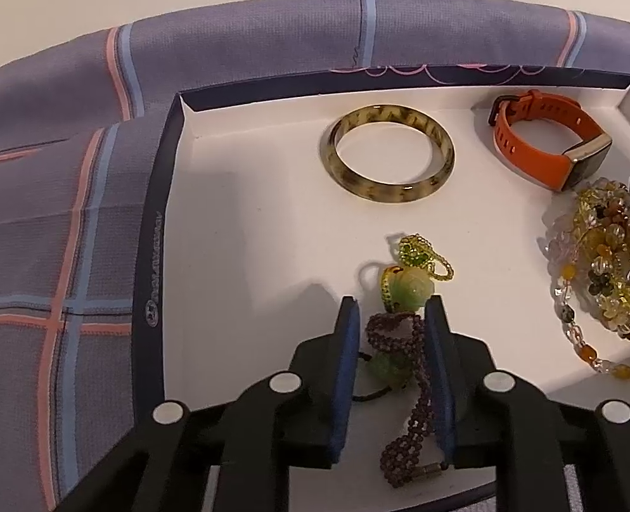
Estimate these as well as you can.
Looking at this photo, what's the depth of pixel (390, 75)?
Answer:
Approximately 18.2cm
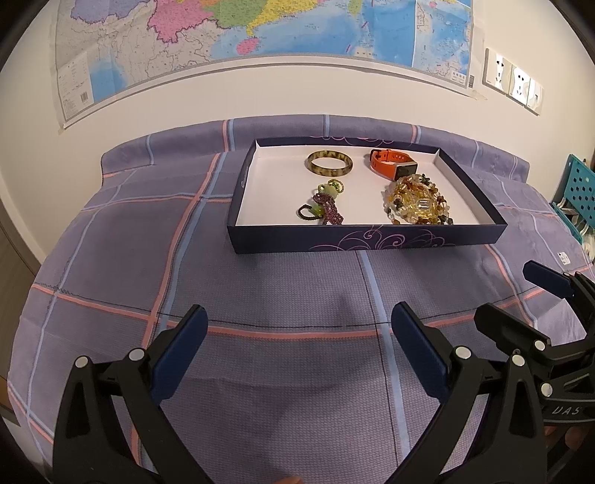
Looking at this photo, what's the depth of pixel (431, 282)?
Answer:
Approximately 17.3cm
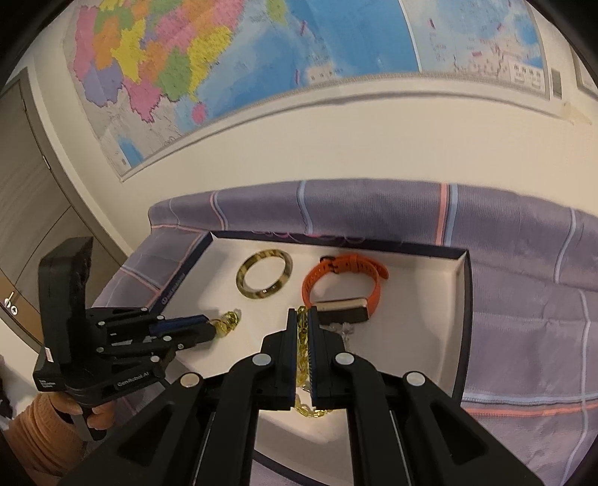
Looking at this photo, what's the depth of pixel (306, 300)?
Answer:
Approximately 18.3cm
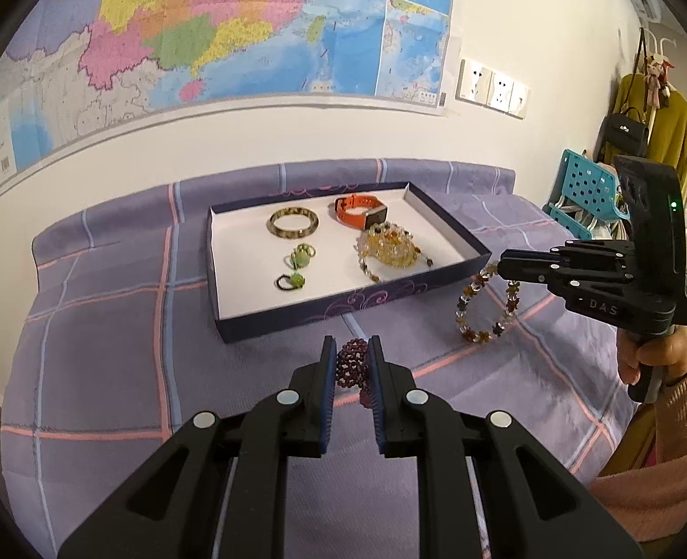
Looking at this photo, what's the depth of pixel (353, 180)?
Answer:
Approximately 43.5cm
